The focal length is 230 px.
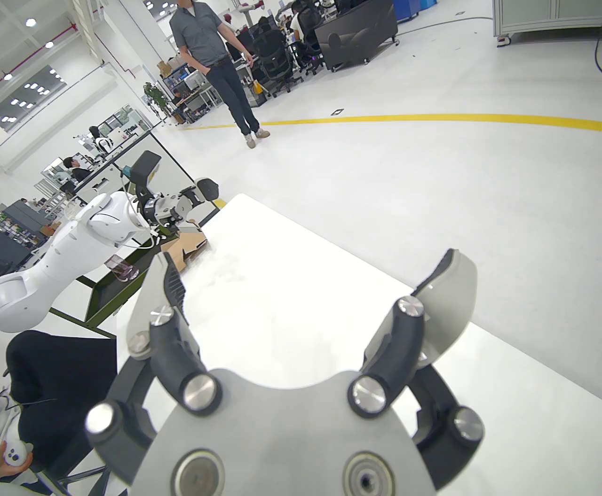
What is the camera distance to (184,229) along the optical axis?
1.507 ft

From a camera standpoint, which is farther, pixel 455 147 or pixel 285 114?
pixel 285 114

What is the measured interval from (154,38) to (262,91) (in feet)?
11.684

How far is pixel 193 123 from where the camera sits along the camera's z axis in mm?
5144

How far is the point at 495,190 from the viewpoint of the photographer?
41.29 inches

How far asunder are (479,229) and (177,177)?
1.867 meters

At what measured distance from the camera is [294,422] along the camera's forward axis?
0.053m

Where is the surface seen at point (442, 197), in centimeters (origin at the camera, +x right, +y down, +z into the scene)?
(79.9, -20.2, 117.4)

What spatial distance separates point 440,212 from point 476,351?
1.037m

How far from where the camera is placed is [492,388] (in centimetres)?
22.8

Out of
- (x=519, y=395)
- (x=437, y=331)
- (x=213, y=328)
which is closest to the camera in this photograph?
(x=437, y=331)

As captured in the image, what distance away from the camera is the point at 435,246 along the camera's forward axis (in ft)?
3.321

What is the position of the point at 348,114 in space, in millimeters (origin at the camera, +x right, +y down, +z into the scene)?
(574, -1298, 2382)

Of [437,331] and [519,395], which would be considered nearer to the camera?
[437,331]

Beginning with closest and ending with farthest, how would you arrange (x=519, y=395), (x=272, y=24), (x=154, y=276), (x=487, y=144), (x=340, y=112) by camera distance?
(x=154, y=276)
(x=519, y=395)
(x=487, y=144)
(x=340, y=112)
(x=272, y=24)

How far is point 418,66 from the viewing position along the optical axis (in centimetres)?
239.1

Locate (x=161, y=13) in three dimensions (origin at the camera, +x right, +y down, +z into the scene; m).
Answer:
(-3.431, -5.670, 5.247)

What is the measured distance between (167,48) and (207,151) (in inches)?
147.59

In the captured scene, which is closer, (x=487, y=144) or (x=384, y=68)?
(x=487, y=144)

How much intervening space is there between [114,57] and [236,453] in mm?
8037

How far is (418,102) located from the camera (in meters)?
1.920

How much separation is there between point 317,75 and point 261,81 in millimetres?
1026

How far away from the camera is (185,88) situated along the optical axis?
500.0 centimetres
